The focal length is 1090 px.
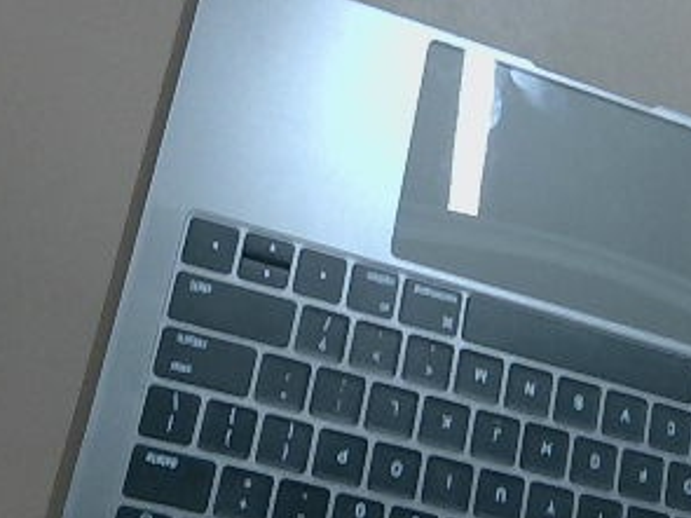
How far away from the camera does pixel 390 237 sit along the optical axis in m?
0.376

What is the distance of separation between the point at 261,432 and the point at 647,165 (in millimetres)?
183

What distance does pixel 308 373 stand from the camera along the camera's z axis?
0.356 meters

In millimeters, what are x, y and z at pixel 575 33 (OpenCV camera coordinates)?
(90, -89, 430)

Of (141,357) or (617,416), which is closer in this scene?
(141,357)

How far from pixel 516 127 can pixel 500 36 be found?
4.0cm

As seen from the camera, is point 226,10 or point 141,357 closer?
point 141,357

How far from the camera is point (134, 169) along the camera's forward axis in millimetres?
361

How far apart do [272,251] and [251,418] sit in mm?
55

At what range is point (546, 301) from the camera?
1.282ft

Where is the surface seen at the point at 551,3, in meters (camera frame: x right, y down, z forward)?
(0.081, -0.101, 0.429)

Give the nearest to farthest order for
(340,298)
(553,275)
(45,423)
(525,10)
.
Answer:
(45,423) < (340,298) < (553,275) < (525,10)

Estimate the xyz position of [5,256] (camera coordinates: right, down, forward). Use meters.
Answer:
(-0.107, -0.001, 0.341)

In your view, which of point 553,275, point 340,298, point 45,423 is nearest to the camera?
point 45,423

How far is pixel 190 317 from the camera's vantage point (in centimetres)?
34.8

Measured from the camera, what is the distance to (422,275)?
1.237 ft

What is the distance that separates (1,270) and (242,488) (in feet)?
0.335

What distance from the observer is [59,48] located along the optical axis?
36.1 cm

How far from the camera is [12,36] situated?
357 mm

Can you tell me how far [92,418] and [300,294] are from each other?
79 millimetres

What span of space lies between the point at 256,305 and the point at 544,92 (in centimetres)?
14.2

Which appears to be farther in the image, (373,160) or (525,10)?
(525,10)

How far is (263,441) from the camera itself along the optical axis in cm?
34.6
